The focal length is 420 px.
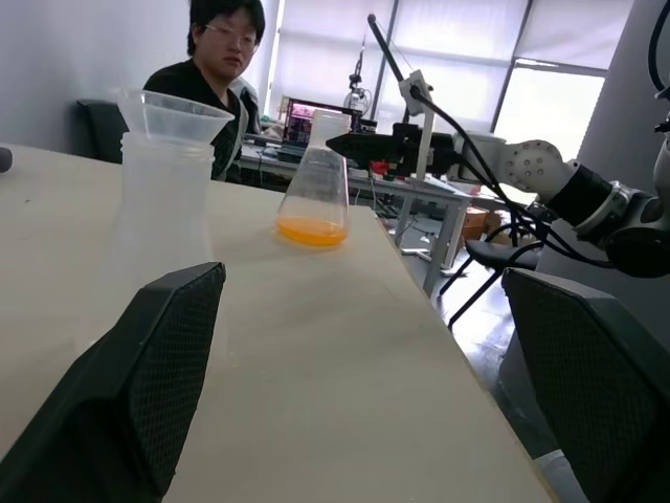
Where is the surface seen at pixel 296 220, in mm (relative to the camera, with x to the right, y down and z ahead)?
(-45, -42, 524)

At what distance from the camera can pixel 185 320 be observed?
3.00 inches

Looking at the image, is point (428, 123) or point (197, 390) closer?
point (197, 390)

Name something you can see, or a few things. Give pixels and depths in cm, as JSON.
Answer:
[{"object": "person", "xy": [222, 63], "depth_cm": 98.0}, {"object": "funnel", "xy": [173, 113], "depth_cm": 17.3}]

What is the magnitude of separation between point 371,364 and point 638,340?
251 millimetres

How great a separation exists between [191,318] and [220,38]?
1.044 m

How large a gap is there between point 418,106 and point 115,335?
39.8cm

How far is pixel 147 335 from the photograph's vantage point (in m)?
0.064

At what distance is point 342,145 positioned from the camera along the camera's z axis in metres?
0.467

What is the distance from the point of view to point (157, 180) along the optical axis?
184 millimetres

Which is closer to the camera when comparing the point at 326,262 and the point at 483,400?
the point at 483,400

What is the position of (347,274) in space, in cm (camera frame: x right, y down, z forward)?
(1.7, 2.3, 46.6)

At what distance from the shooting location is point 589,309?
0.071m

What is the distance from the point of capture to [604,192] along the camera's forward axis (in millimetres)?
410

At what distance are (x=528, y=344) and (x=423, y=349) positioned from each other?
26.0cm

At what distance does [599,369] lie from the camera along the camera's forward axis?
6.7 centimetres

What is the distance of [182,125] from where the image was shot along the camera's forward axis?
0.582 feet

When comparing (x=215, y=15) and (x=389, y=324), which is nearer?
(x=389, y=324)
